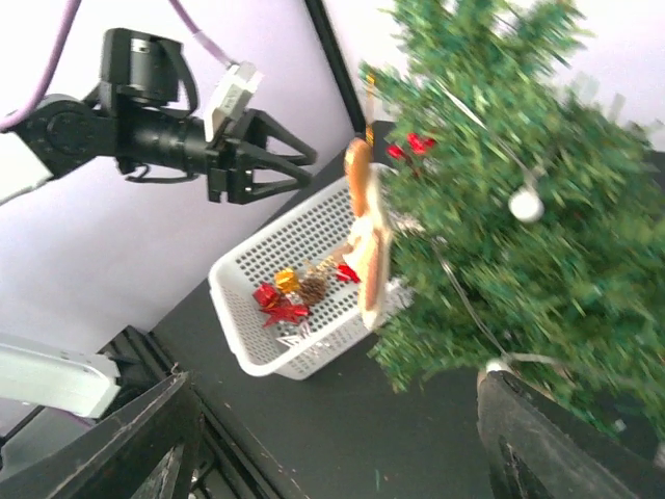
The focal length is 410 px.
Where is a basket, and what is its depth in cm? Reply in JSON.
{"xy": [303, 236], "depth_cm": 71.0}
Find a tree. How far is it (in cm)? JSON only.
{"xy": [564, 288], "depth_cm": 20.8}
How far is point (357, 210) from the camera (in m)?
0.234
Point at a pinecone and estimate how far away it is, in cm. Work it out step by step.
Pixel: (313, 290)
Endpoints: (312, 277), (312, 305)
Size in the image = 305 - 277 = 28 px
Actual size: about 4.5 cm
Distance = focal length * actual size / size in the image = 410 * 4.5 / 28 = 65.9 cm
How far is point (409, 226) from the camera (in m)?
0.254
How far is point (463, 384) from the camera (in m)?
0.491
